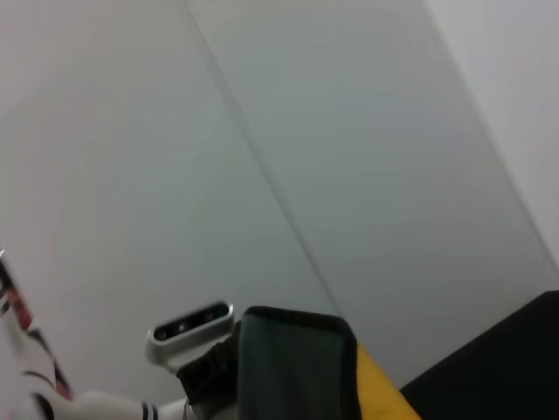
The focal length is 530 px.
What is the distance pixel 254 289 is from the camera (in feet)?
2.642

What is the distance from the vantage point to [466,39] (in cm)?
89.1

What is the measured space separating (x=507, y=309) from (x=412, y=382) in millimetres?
218

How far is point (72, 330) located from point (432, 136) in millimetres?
637

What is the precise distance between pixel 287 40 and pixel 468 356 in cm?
57.1

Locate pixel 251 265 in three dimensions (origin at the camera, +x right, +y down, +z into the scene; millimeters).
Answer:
(-51, 83, 808)

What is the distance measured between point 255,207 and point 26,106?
362 millimetres

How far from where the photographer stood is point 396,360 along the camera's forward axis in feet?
2.755

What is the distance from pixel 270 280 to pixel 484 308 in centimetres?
36.7

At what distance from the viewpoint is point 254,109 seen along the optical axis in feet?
2.730

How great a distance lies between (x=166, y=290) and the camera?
2.572 ft

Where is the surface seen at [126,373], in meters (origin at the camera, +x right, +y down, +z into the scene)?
(-0.228, 0.231, 0.762)

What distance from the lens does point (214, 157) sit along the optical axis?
32.09 inches

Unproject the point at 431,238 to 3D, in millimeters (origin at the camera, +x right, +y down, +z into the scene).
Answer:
(240, 45, 875)

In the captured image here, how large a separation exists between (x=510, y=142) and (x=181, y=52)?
56.5cm

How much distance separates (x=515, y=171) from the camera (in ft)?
3.027

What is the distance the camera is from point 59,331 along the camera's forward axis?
75.5cm

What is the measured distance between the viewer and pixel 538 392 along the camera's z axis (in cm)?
65.5
